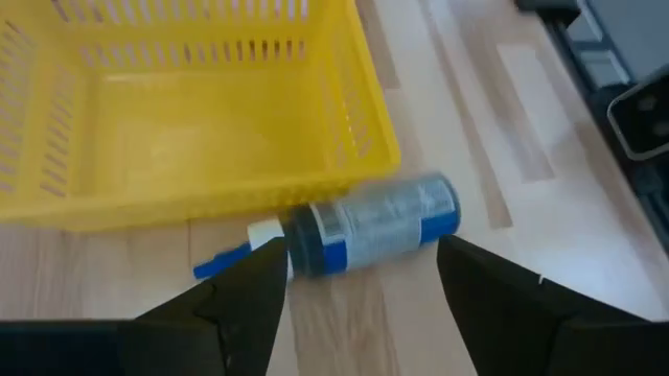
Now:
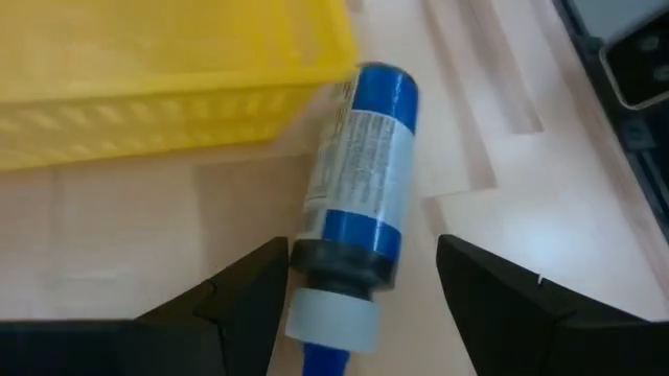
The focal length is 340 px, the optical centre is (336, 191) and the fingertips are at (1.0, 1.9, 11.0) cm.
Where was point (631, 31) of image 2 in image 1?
[632, 93]
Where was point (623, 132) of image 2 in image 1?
[633, 178]
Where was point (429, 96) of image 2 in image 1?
[452, 151]
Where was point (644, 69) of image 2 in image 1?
[645, 125]
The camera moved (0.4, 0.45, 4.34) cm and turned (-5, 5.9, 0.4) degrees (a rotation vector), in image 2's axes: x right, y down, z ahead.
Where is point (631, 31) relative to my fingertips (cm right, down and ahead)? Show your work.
Same point in image 1: (632, 93)
Lens distortion: small
Corrected for the turn = (632, 93) rotated by (5, -5.9, -0.4) degrees = (582, 67)
Shift in x = 582 - 631 = -49 px
Pixels from centre = 582 - 336 = 246 px
Depth = (focal length * move right - pixels from centre * move ahead) / shift = (340 * 0.4 - 246 * 4.34) / (-49) = (136 - 1067.64) / (-49) = -931.64 / (-49) = 19.0 cm
Right of the camera ~ 16.7 cm
Down from the camera ~ -9.1 cm
Offset = (right, down, depth) - fingertips = (16.7, -9.1, 19.0) - (1.0, 1.9, 11.0) = (15.7, -11.0, 8.0) cm
Is that point where the fingertips would close? no
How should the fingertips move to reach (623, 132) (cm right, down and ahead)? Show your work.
Same point in image 1: (633, 178)
Lens distortion: small
Corrected for the turn = (633, 178) rotated by (5, -5.9, -0.4) degrees = (578, 148)
Shift in x = 578 - 623 = -45 px
Pixels from centre = 578 - 336 = 242 px
Depth = (focal length * move right - pixels from centre * move ahead) / shift = (340 * 0.4 - 242 * 4.34) / (-45) = (136 - 1050.28) / (-45) = -914.28 / (-45) = 20.3 cm
Right of the camera ~ 17.4 cm
Down from the camera ~ -3.6 cm
Offset = (right, down, depth) - fingertips = (17.4, -3.6, 20.3) - (1.0, 1.9, 11.0) = (16.4, -5.5, 9.3) cm
Is that point where the fingertips would close? no
